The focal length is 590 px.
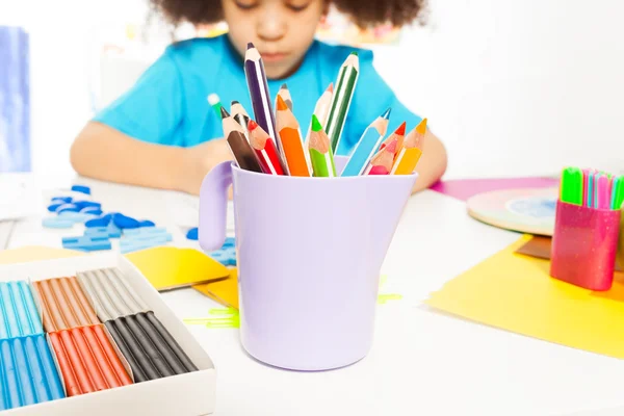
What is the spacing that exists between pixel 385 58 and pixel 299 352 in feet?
4.75

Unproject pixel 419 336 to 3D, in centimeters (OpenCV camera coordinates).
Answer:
(6, 7, 32)

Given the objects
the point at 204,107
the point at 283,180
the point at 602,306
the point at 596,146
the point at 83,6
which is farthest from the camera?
the point at 596,146

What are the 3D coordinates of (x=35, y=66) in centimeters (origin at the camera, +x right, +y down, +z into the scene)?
(-65, -34, 139)

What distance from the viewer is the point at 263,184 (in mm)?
265

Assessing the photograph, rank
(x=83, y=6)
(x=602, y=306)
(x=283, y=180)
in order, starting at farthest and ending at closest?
(x=83, y=6), (x=602, y=306), (x=283, y=180)

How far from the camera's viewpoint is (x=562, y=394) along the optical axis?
27 centimetres

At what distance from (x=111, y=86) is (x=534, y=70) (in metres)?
1.21

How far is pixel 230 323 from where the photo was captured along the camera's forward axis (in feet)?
1.09

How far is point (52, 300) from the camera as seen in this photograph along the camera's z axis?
11.7 inches

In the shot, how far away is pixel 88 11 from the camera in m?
1.41

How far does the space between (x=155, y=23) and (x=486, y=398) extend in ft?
4.13

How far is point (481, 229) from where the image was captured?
56 cm

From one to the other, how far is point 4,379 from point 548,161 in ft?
5.55

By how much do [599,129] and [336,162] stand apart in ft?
5.19

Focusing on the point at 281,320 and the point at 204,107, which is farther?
the point at 204,107

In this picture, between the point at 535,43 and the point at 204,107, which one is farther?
the point at 535,43

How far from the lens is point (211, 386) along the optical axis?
22 cm

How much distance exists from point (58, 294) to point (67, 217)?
0.25m

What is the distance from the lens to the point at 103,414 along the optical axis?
8.1 inches

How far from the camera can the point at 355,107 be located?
111 centimetres

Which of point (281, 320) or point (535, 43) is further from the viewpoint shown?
point (535, 43)

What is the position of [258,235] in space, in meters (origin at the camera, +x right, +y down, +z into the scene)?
(-0.03, 0.01, 0.27)
